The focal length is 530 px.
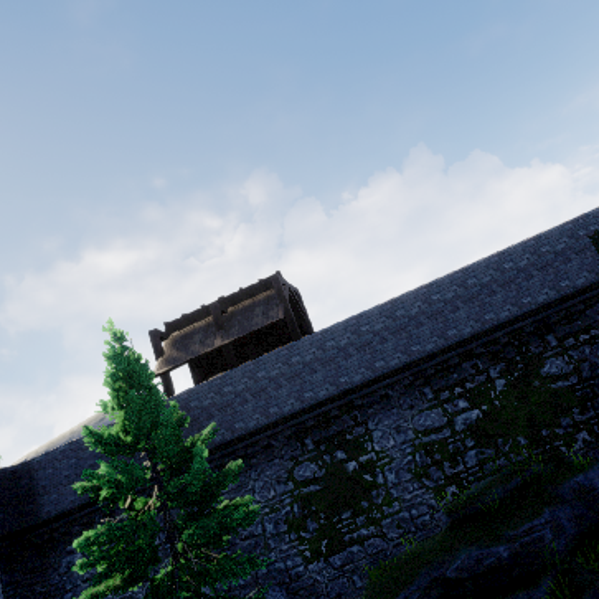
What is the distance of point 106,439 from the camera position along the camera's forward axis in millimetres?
14119

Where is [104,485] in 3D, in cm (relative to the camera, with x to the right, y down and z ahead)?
(-443, 433, 1329)

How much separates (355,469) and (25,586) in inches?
546

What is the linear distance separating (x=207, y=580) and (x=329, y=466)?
802cm

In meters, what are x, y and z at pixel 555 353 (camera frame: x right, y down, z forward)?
(9.52, 2.02, 18.61)

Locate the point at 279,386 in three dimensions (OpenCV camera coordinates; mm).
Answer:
(-618, 3395, 21154)

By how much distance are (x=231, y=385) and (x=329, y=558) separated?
24.2 feet

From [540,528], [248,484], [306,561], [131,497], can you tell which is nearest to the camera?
[540,528]

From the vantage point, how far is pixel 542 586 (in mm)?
12047

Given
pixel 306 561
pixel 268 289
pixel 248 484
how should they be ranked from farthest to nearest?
pixel 268 289 > pixel 248 484 > pixel 306 561

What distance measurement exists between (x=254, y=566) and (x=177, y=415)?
4546 mm

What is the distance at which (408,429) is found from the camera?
19756mm

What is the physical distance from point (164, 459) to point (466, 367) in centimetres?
1103

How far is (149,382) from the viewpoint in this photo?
48.6 ft

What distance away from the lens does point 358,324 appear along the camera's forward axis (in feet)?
67.8

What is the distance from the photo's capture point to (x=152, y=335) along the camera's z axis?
80.0 ft

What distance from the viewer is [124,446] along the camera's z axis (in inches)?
564

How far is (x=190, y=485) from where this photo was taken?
44.6 ft

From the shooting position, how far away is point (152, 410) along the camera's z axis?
13991 mm

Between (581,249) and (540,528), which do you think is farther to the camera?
(581,249)

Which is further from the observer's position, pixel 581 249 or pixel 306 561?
pixel 306 561

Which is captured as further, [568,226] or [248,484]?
[248,484]

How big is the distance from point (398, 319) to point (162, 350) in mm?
10634
